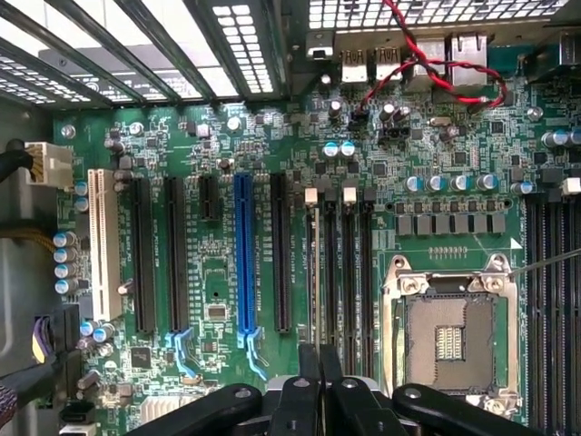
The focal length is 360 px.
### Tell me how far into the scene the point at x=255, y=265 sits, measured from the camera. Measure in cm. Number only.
20.7

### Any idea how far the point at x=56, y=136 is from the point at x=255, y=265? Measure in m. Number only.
0.141

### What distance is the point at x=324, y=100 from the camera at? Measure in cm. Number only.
20.4

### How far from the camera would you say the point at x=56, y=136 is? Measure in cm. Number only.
21.0

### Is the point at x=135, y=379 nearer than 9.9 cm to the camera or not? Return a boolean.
False

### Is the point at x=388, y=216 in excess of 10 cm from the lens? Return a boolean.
True

